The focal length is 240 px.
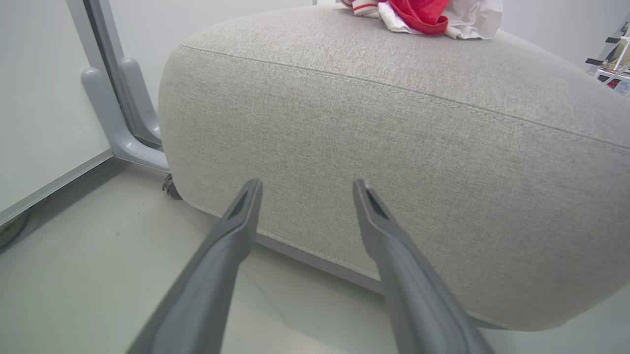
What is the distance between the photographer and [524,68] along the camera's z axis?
0.22 metres

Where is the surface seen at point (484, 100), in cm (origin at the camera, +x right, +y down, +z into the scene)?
(13.5, -5.6, 19.0)

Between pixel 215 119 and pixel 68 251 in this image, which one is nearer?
pixel 215 119

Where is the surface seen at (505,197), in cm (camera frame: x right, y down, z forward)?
(15.3, 2.3, 19.0)

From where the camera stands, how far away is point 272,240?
1.149 feet

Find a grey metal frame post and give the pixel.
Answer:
(117,112)

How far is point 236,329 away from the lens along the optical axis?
0.34 m

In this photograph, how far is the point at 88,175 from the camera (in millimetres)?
541

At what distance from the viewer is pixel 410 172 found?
20.7cm

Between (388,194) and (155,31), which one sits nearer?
(388,194)

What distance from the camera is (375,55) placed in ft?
0.72

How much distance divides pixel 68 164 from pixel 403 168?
587 millimetres

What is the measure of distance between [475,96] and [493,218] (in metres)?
0.10

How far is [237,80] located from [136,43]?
43.4 cm

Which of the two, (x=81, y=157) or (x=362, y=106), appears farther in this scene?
(x=81, y=157)

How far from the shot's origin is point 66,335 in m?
0.30

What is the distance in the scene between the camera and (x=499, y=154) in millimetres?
184

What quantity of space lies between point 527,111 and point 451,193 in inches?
3.39

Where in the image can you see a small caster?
(170, 187)
